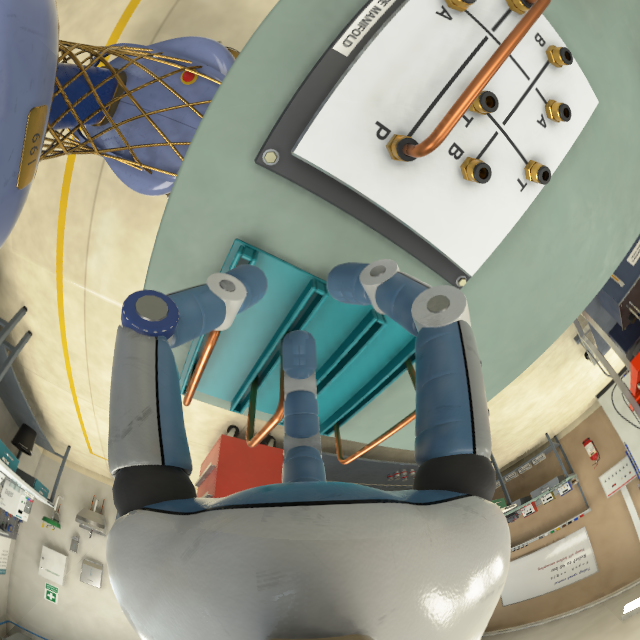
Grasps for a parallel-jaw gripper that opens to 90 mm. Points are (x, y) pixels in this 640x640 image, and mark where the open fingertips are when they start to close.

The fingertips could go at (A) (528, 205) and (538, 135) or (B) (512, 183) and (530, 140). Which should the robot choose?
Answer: A

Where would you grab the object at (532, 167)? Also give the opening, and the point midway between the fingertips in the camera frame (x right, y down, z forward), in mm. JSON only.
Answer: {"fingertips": [[529, 191], [537, 149]], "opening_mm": 39, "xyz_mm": [178, -124, 163]}

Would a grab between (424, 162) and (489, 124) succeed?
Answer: No

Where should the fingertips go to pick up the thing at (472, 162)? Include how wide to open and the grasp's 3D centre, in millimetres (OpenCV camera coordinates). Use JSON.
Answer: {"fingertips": [[465, 194], [477, 145]], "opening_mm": 40, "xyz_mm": [112, -111, 166]}

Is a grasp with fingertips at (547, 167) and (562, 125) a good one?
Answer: No

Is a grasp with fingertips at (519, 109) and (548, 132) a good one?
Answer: No

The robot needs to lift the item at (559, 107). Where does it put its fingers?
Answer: [[551, 87], [555, 133]]

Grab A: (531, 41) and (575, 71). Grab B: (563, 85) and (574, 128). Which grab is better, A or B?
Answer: A

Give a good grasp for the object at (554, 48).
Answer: [[547, 34], [561, 78]]

